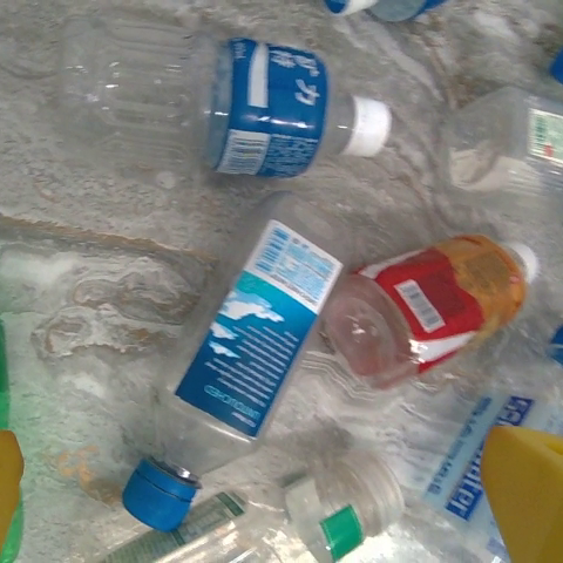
Operator: Seen from the camera, does reaching the red-labelled bottle @ x=425, y=310 from its right put the hand between the blue-labelled bottle @ x=255, y=353 and the red-labelled bottle @ x=425, y=310?
Robot: no
Operator: Suppose the picture is mirrored left-to-right. Is the blue-labelled bottle @ x=255, y=353 then to the left or right of the red-labelled bottle @ x=425, y=310?
Robot: right
